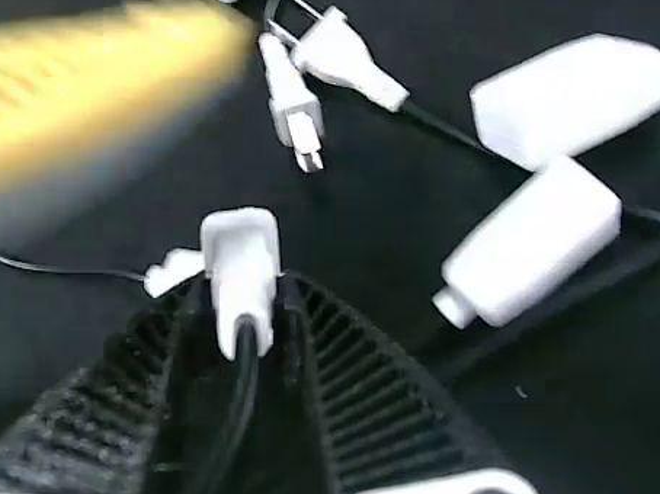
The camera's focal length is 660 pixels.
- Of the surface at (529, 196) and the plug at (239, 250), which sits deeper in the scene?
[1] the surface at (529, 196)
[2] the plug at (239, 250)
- 1
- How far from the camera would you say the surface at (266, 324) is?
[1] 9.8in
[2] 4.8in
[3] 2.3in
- 2
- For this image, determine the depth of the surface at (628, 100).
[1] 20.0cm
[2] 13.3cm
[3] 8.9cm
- 1
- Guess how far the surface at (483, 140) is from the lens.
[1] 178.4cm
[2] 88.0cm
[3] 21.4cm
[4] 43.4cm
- 3
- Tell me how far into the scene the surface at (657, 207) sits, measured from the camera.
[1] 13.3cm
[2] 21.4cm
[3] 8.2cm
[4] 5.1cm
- 2
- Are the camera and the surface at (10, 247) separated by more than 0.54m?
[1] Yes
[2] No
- 2
